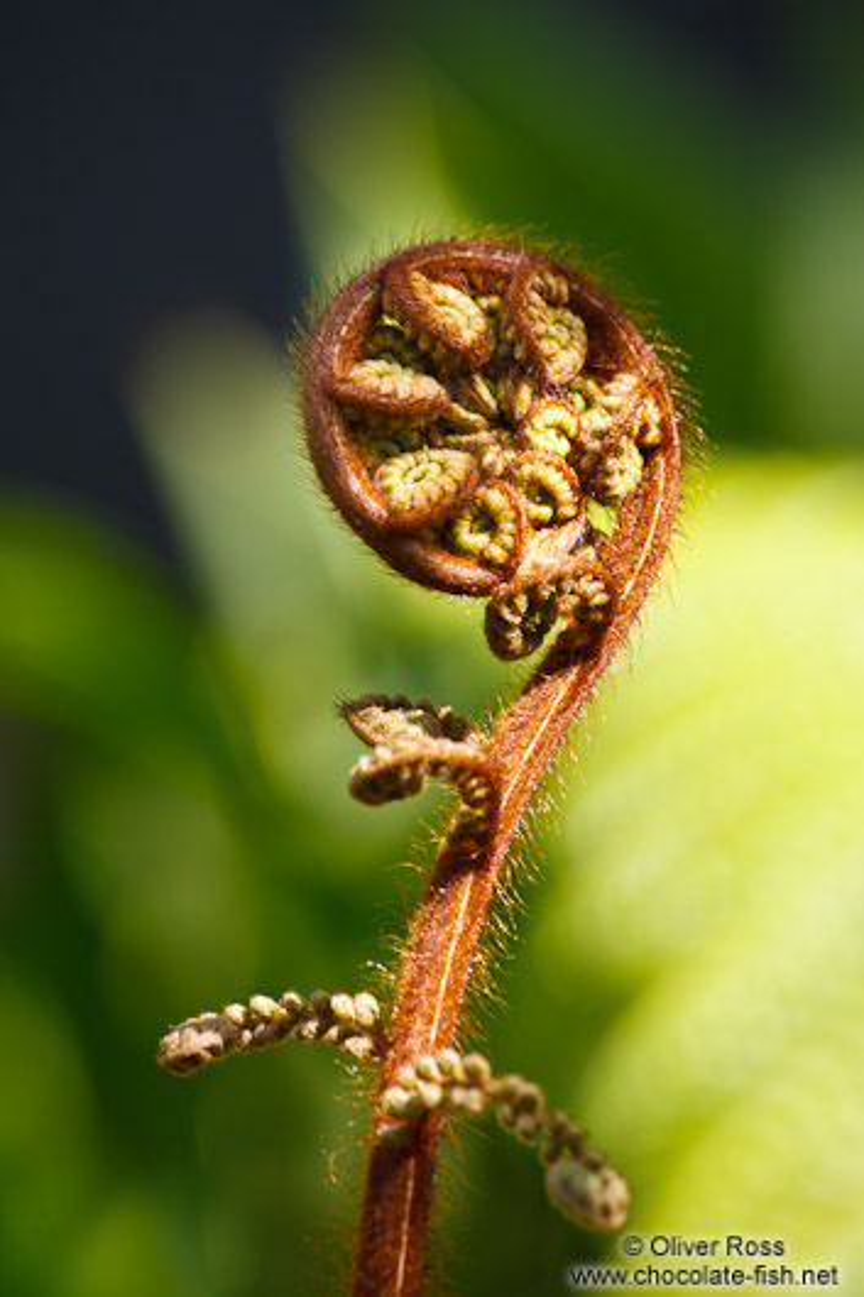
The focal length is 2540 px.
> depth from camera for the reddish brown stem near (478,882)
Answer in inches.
10.7 inches.
